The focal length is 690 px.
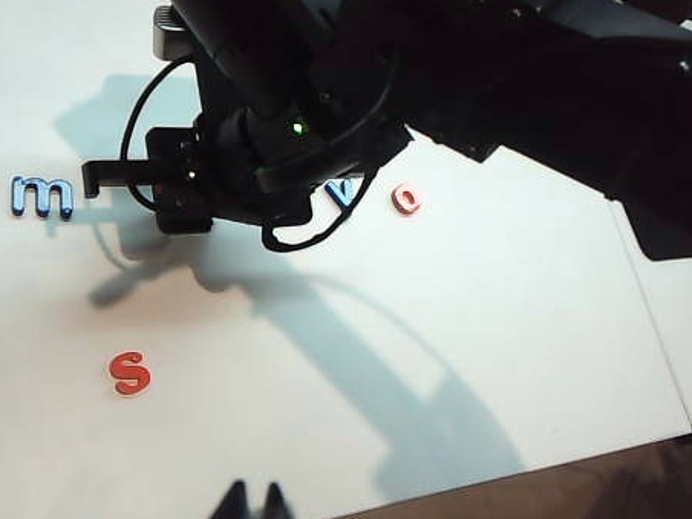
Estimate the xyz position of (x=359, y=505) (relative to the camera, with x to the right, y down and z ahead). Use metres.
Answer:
(0.008, 0.156, 0.448)

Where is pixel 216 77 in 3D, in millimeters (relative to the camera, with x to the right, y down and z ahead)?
(-65, -92, 346)

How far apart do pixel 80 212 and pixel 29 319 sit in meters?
0.074

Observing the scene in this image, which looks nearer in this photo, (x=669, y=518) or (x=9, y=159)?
(x=9, y=159)

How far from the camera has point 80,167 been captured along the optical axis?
0.436 meters

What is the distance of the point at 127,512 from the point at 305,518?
10.7 centimetres

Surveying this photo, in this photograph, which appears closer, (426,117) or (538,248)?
(426,117)

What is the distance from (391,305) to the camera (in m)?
0.518

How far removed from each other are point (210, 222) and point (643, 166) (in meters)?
0.262

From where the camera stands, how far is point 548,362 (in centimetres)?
57.6

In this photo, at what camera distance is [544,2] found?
212 mm

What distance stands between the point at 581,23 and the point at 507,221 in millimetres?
410

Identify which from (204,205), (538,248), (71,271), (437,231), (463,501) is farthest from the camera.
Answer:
(463,501)

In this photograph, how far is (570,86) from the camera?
0.682 feet

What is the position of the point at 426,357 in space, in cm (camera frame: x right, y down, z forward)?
(5.9, 7.2, 51.7)

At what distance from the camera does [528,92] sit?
8.41 inches

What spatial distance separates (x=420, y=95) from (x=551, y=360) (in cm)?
40.0

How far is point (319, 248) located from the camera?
1.656ft

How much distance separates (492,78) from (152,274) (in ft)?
0.926

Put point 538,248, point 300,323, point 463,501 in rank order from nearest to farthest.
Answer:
point 300,323 < point 538,248 < point 463,501

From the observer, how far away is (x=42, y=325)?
39.1 cm

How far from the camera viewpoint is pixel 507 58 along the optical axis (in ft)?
0.695

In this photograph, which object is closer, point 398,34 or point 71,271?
point 398,34
